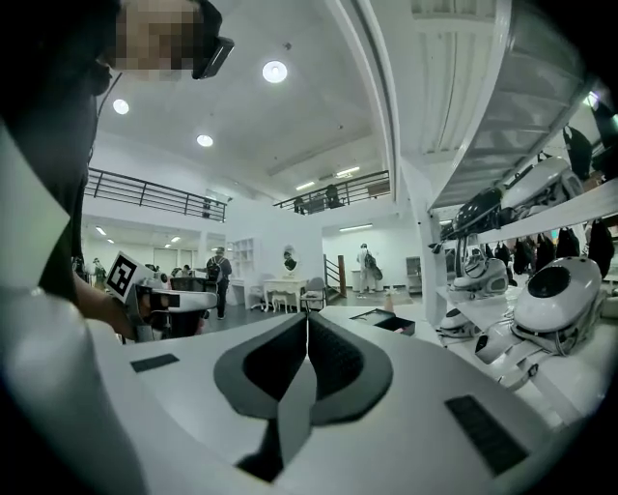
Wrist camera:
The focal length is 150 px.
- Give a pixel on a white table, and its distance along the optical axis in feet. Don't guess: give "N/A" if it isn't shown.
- <348, 312>, 3.2 ft
